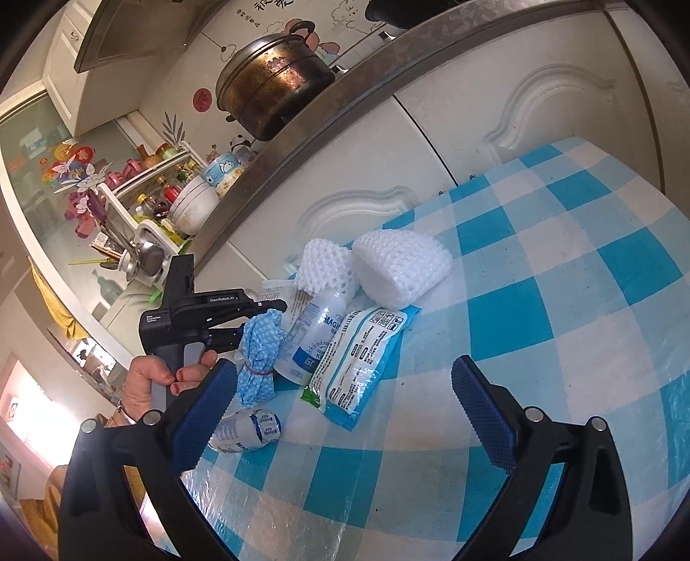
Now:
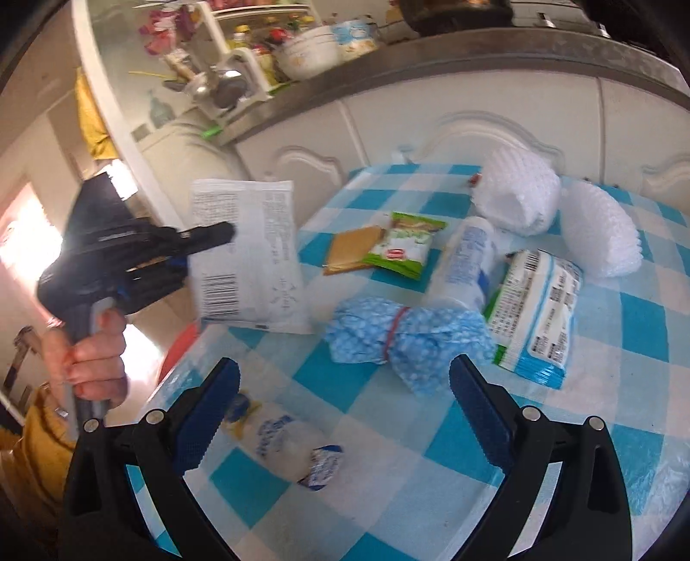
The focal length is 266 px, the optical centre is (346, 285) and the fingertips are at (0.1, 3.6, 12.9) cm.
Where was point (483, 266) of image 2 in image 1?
[303, 343]
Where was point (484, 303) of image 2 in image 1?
[307, 374]
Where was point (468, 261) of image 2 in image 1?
[291, 341]
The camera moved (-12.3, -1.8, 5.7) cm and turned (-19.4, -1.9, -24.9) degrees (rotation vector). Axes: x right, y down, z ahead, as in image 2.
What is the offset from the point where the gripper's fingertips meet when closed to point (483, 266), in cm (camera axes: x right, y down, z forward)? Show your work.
Same point in image 1: (303, 343)
Lens distortion: too large to triangulate
Depth by eye ~ 16.0 cm
Right of the camera ~ 9.1 cm
Down from the camera ~ -1.3 cm
From the fingertips = (right, down, depth) - fingertips = (9.1, -1.3, 16.0) - (0.1, 3.6, 12.9) = (9.0, -4.9, 3.1) cm
Between the fingers? no
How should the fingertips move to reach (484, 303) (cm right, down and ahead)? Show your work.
Same point in image 1: (307, 374)
Lens distortion: too large to triangulate
Depth by eye ~ 15.9 cm
Right of the camera ~ 9.1 cm
Down from the camera ~ 1.2 cm
From the fingertips = (right, down, depth) - fingertips = (9.1, 1.2, 15.9) - (0.1, 3.6, 12.9) = (9.0, -2.4, 3.0) cm
Between the fingers? no
